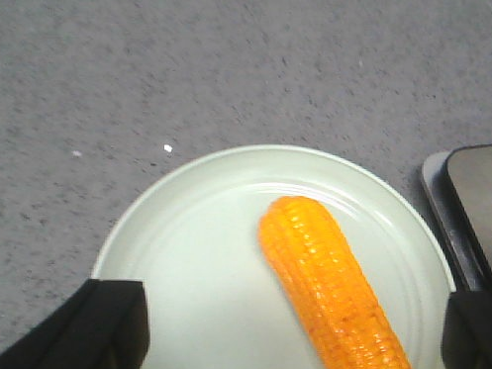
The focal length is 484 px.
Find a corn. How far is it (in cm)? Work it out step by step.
Pixel: (336, 307)
Opposite edges: (306, 333), (376, 296)
Size in pixels = √((376 − 306)² + (333 − 296)²) = 79 px
Physical size ≈ 4.2 cm
Distance from the camera = focal length × physical size / size in pixels = 484 × 4.2 / 79 = 25.7 cm
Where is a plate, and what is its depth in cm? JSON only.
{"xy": [192, 329], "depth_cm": 26.6}
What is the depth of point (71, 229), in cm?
28.9
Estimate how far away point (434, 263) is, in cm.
30.0
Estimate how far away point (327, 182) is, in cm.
30.8
